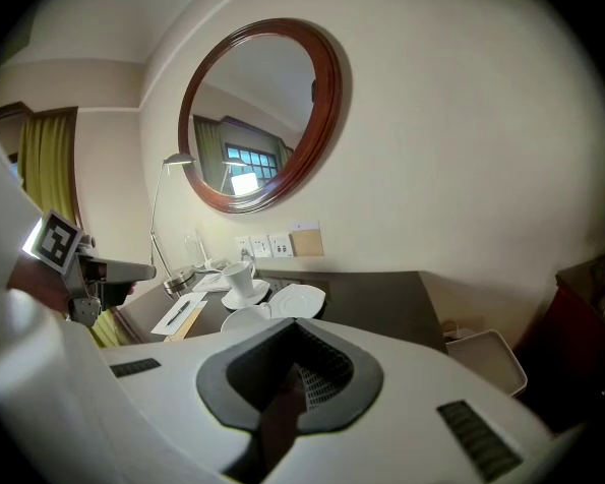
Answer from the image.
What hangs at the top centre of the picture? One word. Mirror
Estimate the true distance between the cup at (242,319) and the surface at (184,198). No need to be exact. around 82 cm
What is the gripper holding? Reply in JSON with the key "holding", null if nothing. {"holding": null}
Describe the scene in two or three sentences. A dark desk stands against a pale wall, holding white crockery, a pen on paper and a slender desk lamp. A round, wood-framed mirror hangs above it, reflecting a window, and green curtains are visible at the left. The pale body and dark jaws of a gripper fill the foreground.
